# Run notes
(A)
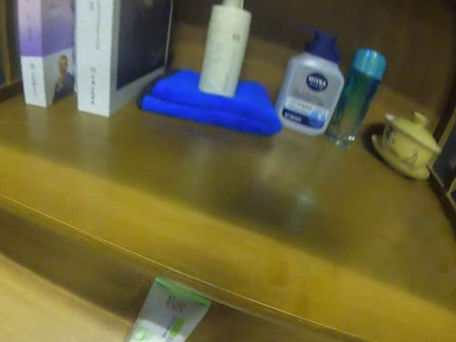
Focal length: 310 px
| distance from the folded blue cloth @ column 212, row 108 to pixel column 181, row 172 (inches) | 4.3 |
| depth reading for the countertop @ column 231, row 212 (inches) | 7.6 |
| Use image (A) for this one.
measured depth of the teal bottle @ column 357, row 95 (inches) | 12.5 |
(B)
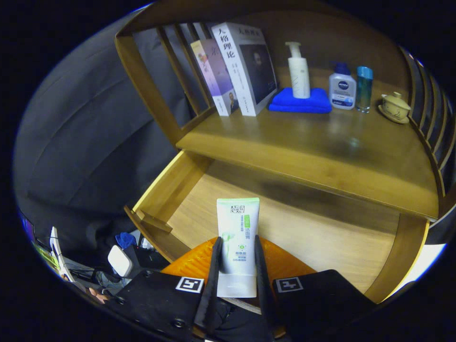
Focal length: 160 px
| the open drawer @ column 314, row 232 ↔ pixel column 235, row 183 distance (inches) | 8.3 |
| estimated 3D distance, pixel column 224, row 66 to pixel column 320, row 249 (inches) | 17.7 |
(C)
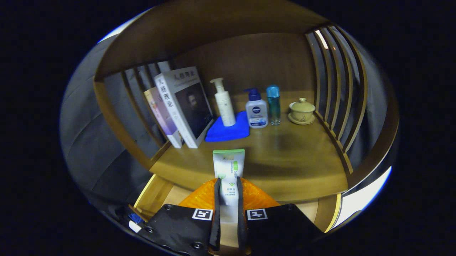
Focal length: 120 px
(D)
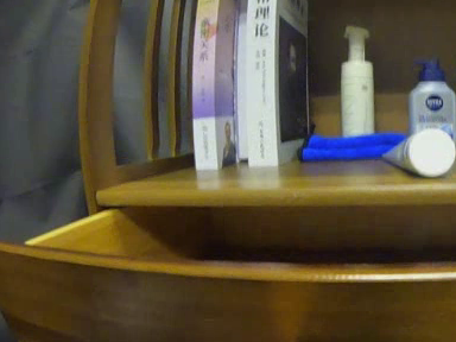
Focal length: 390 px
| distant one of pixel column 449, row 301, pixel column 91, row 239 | pixel column 91, row 239 |
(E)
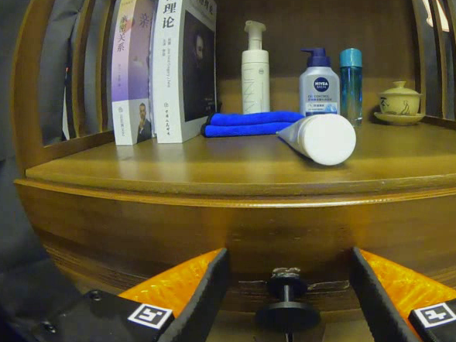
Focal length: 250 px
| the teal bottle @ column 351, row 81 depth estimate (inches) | 12.9 |
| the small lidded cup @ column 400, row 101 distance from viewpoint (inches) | 12.2 |
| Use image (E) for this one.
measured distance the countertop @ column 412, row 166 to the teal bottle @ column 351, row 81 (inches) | 10.0 |
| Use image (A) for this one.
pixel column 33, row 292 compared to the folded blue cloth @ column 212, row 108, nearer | pixel column 33, row 292 |
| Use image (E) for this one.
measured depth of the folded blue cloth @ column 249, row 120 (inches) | 12.6 |
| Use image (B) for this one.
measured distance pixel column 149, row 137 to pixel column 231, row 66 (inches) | 25.5 |
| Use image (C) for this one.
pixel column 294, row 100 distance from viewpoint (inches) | 14.3 |
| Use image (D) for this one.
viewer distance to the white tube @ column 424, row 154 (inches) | 10.0 |
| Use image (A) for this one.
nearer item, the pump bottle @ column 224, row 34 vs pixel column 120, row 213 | pixel column 120, row 213 |
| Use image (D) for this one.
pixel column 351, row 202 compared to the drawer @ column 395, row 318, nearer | drawer @ column 395, row 318 |
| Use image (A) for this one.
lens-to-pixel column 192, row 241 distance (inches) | 6.4 |
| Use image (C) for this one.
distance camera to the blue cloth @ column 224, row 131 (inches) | 13.7 |
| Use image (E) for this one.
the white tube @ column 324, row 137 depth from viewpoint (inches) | 6.0 |
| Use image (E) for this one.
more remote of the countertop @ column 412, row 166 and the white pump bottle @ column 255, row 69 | white pump bottle |
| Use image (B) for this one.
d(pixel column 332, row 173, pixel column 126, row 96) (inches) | 32.3 |
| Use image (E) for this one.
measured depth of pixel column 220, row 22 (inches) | 16.8 |
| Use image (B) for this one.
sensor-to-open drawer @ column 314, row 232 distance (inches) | 8.7 |
